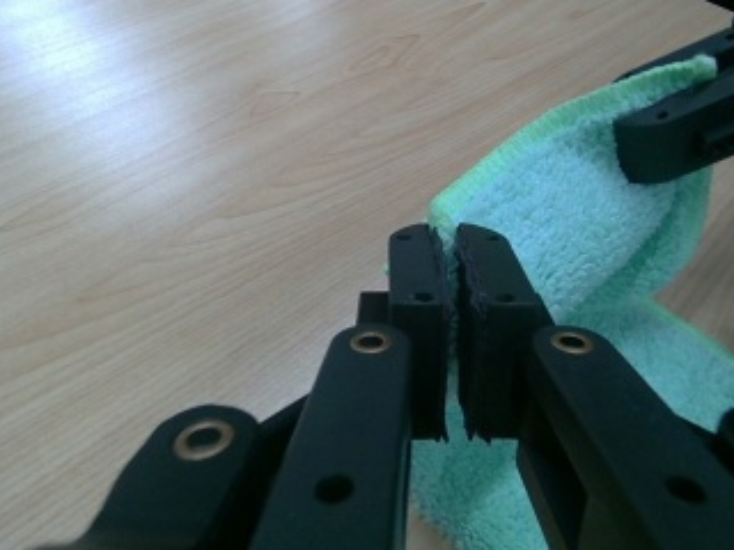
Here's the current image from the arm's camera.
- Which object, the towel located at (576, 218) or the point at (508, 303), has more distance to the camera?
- The farther one is the towel located at (576, 218).
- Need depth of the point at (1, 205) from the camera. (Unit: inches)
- 9.1 inches or so.
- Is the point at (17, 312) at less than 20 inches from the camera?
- Yes
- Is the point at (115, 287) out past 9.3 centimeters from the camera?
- Yes
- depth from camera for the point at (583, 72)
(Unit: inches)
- Looks like 12.0 inches.
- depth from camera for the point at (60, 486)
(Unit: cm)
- Somewhere near 16.2 centimeters.
